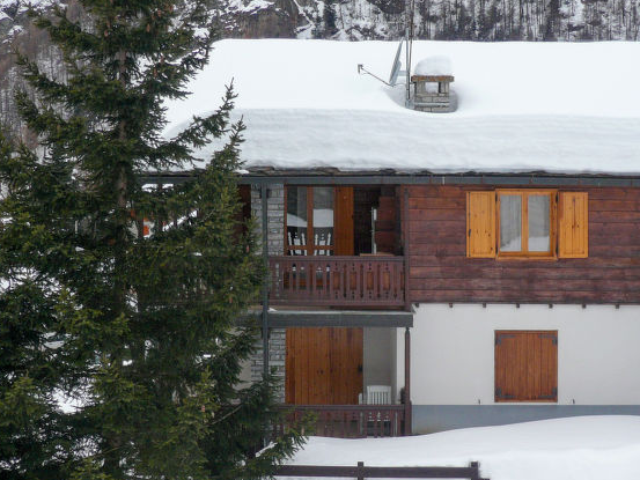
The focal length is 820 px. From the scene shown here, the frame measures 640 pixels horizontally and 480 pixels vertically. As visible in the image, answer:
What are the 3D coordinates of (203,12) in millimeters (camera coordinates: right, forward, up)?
(-1415, 10553, 2782)

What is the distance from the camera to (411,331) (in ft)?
49.3

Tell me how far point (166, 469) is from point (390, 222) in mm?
7606

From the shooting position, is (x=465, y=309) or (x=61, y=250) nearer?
(x=61, y=250)

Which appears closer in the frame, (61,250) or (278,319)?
(61,250)

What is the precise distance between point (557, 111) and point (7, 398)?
10403 mm

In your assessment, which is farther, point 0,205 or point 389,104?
point 389,104

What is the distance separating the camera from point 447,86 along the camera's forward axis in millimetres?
15282

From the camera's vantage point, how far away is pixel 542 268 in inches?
585

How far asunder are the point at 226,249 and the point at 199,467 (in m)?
2.77

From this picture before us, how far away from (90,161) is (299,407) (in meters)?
5.69

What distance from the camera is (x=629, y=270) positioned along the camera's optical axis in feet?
48.5

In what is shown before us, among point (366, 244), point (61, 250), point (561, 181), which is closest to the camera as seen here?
point (61, 250)

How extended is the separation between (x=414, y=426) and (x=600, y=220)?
16.9ft

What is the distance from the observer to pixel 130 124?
10.8 metres

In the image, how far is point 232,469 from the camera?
10.8m

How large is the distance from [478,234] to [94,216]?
23.5 ft

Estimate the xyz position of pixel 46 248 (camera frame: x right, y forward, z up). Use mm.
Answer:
(-3221, 10039, -116)

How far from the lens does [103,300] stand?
34.6 ft

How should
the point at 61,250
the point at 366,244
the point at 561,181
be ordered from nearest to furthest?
the point at 61,250 < the point at 561,181 < the point at 366,244

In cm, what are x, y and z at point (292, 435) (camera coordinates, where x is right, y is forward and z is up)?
(-37, 1079, -261)

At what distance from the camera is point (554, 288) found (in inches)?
584

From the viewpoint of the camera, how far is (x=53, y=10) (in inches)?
411
